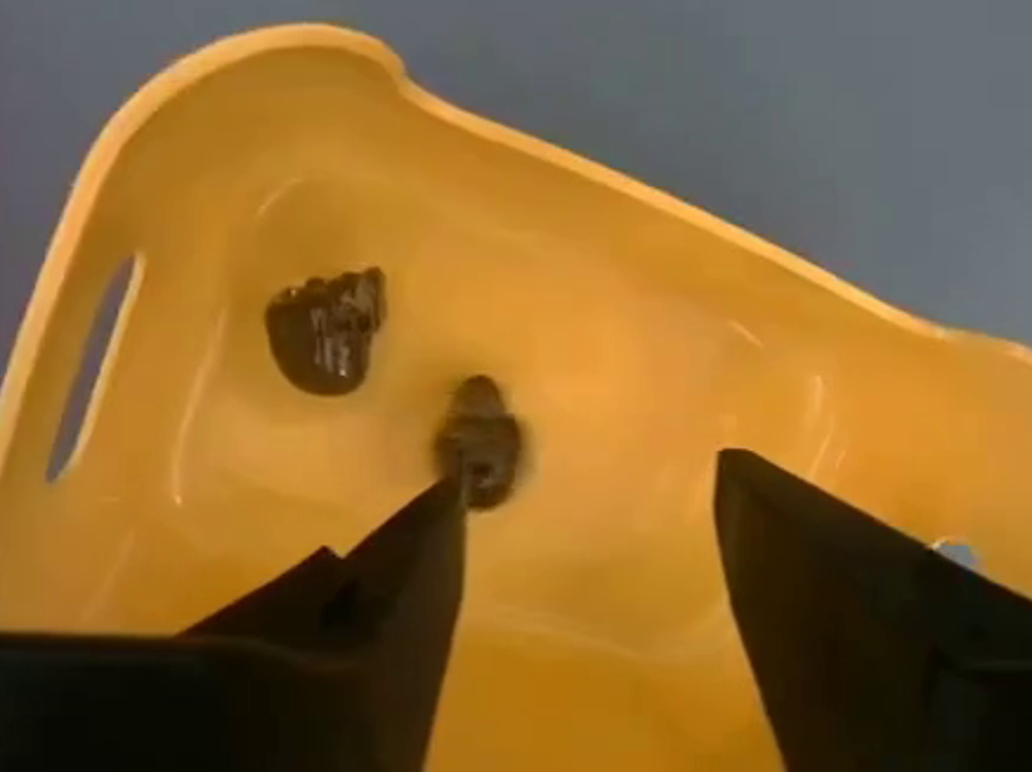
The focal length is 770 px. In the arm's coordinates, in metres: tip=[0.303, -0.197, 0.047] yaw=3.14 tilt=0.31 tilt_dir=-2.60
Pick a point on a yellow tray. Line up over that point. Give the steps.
Yellow tray: at (780, 322)
Where the gripper would land: (488, 404)
Gap right in the image ≈ 0.058 m
Gap up in the image ≈ 0.016 m
Image right, in the arm's axes = (cos(yaw), sin(yaw)) = (cos(3.14), sin(3.14)) = (-1.000, 0.002)
Image up, in the arm's axes = (-sin(yaw), cos(yaw)) = (-0.002, -1.000)
Move = gap right × image right + gap up × image up = 0.058 × (-1.000, 0.002) + 0.016 × (-0.002, -1.000) = (-0.058, -0.016) m
Goal = tip + move = (0.303, -0.197) + (-0.058, -0.016) = (0.245, -0.213) m
Distance to move = √((-0.058)² + (-0.016)²) = 0.060 m
Lined up already (within 0.02 m)? 0.060 ≥ 0.02, so no
